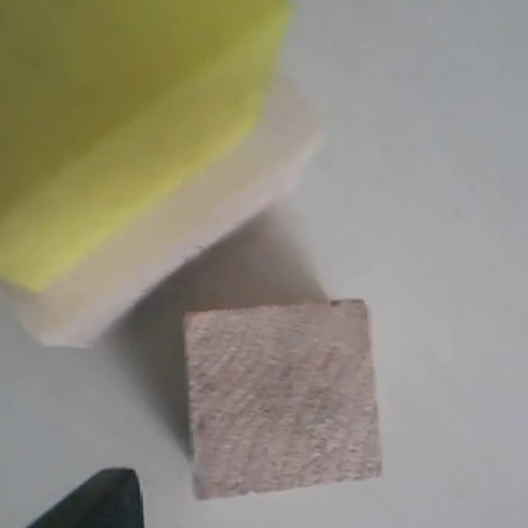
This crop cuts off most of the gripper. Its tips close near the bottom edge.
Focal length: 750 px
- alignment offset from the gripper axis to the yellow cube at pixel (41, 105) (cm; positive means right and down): [-4.4, -6.4]
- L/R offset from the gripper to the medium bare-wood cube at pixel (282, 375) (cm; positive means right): -1.9
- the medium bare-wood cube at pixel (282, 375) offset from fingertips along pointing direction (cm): 7.8
